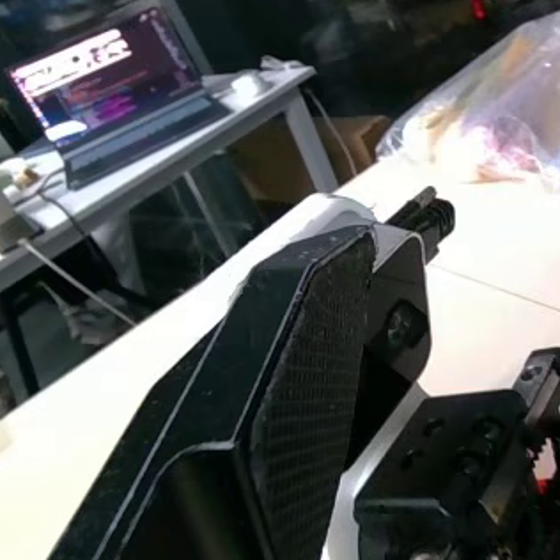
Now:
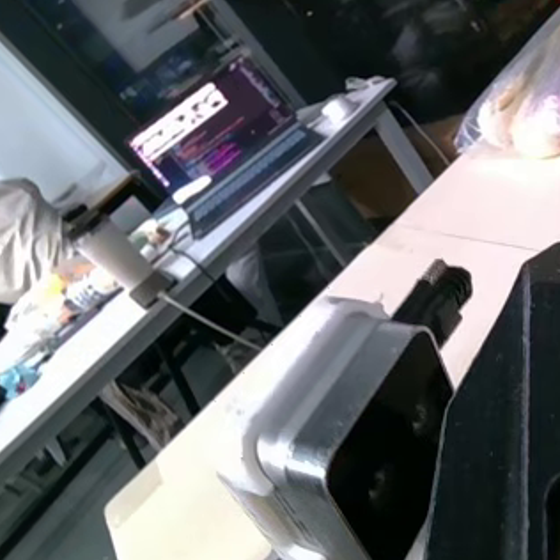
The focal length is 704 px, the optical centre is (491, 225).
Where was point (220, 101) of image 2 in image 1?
[123, 51]
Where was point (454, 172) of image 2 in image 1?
[369, 177]
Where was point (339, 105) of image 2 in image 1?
[251, 82]
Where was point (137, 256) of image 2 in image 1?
out of view
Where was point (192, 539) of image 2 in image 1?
[44, 506]
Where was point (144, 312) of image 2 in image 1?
out of view
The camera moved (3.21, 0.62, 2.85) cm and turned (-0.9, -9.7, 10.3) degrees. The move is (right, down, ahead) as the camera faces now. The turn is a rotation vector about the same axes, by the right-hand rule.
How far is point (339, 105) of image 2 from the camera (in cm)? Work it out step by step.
In image 1: (251, 82)
Lens distortion: small
Without the rotation = (251, 82) rotated by (0.9, 9.7, -10.3) degrees = (355, 110)
Shift in x = 355 - 339 = 16 px
Pixels from centre = 355 - 491 = -136 px
Depth = (focal length * move right - pixels from centre * move ahead) / shift = (704 * 3.21 - (-136) * 2.85) / 16 = (2259.84 - (-387.6)) / 16 = 2647.44 / 16 = 165.5 cm
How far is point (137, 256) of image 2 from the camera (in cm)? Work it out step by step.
In image 1: out of view, so can't triangulate
Depth ~ 145.8 cm
